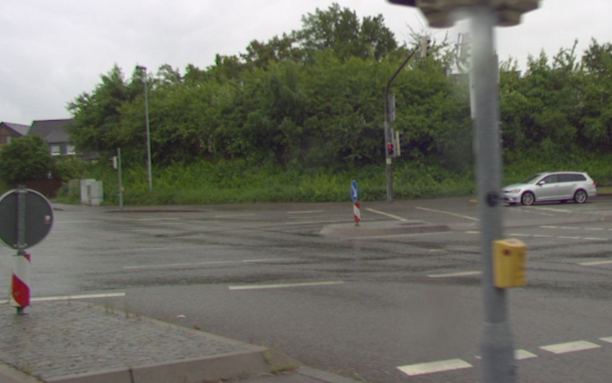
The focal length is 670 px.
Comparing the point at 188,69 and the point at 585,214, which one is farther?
the point at 188,69

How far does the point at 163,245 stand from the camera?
1716 centimetres

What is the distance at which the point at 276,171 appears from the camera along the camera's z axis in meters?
40.6

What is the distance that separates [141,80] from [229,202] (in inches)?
699

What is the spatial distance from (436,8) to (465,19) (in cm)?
29

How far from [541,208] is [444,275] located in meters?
17.4

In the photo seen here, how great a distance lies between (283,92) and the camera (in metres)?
38.9

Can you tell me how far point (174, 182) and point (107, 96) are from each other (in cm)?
1103

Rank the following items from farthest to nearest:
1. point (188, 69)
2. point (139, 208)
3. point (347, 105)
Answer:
point (188, 69) > point (347, 105) > point (139, 208)

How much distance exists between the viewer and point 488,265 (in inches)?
439

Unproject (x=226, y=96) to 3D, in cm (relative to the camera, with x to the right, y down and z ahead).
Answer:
(-497, -599, 4445)

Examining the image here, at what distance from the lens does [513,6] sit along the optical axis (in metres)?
2.61

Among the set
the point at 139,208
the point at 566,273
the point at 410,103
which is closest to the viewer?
the point at 566,273

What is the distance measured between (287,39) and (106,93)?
44.8 feet

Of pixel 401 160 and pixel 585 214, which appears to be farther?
pixel 401 160

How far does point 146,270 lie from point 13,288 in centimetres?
224

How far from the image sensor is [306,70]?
4366 centimetres

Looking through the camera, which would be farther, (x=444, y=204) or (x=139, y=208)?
(x=139, y=208)

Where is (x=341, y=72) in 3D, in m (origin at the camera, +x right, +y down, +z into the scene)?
(2.24, -7.14, 41.55)

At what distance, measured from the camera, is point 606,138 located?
38.5 meters

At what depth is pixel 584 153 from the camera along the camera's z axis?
39395 mm

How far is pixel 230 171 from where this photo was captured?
4129cm

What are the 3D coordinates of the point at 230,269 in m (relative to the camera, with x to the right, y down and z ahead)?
(-1.25, 1.30, 11.84)
